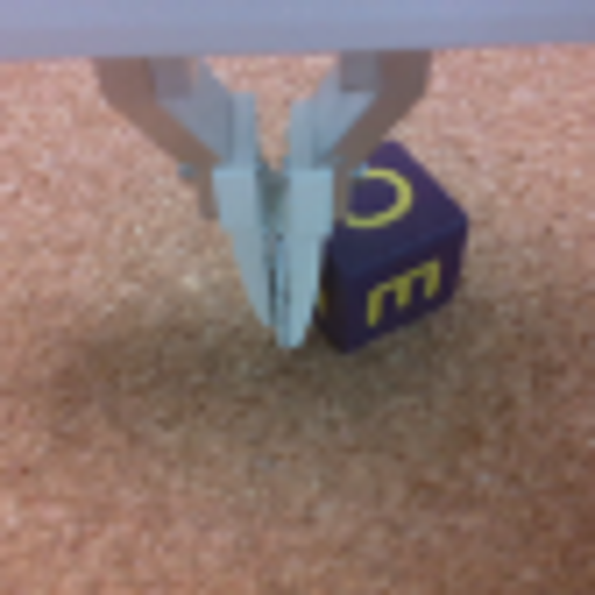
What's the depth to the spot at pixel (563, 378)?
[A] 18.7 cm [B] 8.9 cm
[A] 18.7 cm
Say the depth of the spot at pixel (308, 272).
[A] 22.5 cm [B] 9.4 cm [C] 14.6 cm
[A] 22.5 cm
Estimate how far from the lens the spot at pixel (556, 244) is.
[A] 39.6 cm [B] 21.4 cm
[B] 21.4 cm
